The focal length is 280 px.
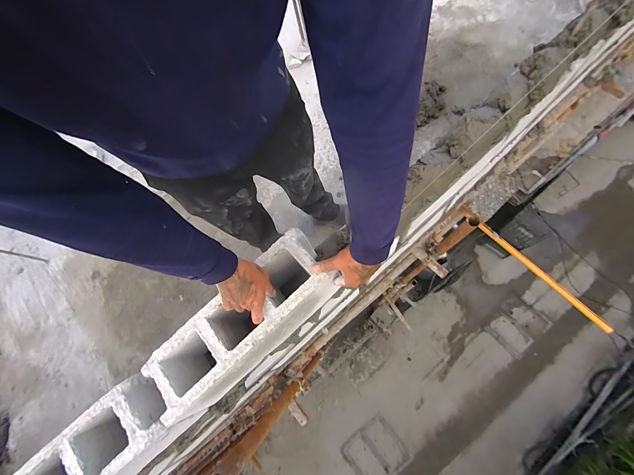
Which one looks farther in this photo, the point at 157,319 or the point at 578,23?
the point at 157,319

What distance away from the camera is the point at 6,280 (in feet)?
4.23

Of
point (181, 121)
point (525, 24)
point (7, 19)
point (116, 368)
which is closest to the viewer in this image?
point (7, 19)

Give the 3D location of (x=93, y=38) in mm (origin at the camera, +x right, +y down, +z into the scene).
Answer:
(-130, -116, 166)

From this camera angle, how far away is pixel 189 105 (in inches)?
9.51

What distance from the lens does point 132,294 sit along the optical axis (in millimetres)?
1214

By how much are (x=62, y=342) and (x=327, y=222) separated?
1212 mm

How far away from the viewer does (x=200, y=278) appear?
0.40m

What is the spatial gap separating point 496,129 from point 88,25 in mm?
804

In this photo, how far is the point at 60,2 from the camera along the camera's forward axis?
0.483ft

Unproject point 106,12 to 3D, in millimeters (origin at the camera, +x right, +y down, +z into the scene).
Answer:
(-118, -126, 159)

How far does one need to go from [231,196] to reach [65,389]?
3.729 feet

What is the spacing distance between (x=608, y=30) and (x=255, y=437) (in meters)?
1.44

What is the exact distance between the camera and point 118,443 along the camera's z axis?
21.66 inches

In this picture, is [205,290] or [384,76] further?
[205,290]

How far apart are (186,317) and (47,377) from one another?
602mm

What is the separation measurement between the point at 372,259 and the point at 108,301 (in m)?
1.29

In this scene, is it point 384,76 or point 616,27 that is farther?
point 616,27

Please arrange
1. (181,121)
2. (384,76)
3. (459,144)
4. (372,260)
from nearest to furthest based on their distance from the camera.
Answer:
(384,76), (181,121), (372,260), (459,144)

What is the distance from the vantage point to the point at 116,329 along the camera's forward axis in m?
1.18

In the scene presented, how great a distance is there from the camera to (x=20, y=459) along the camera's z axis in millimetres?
1027

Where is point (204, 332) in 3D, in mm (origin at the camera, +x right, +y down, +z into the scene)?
(-204, 174, 518)

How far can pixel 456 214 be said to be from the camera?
1.46m
